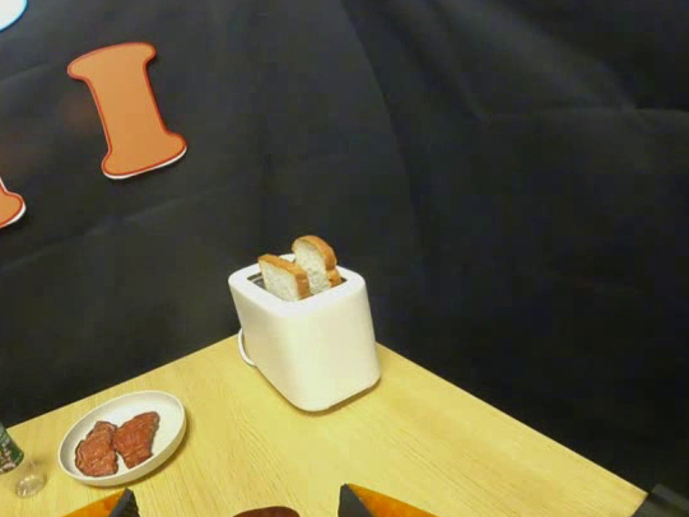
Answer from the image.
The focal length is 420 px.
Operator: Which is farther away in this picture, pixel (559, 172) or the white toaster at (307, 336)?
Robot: pixel (559, 172)
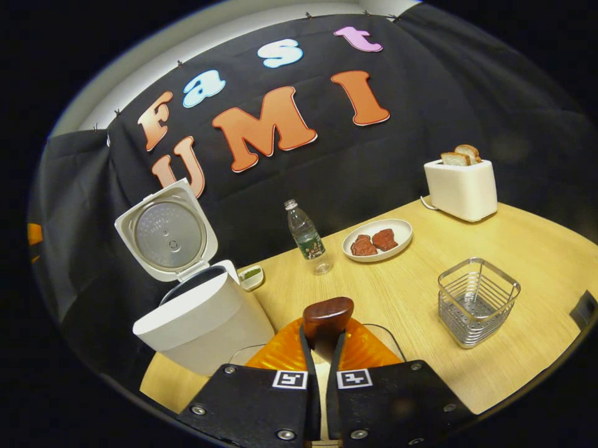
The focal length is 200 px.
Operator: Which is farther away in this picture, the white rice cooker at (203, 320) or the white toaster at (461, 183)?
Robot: white toaster
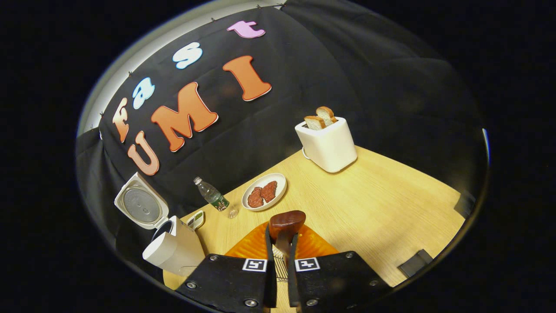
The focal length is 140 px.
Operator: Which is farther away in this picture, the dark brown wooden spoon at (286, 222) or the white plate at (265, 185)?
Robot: white plate
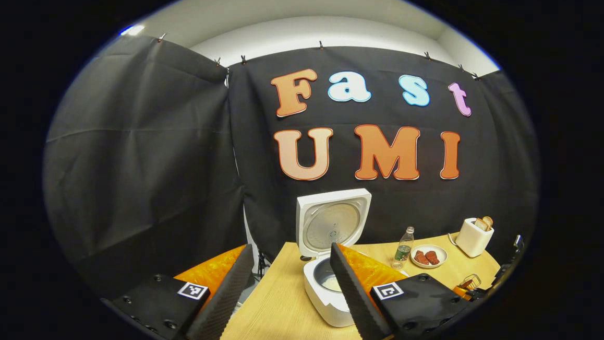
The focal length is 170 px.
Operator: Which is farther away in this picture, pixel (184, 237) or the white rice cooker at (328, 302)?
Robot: pixel (184, 237)
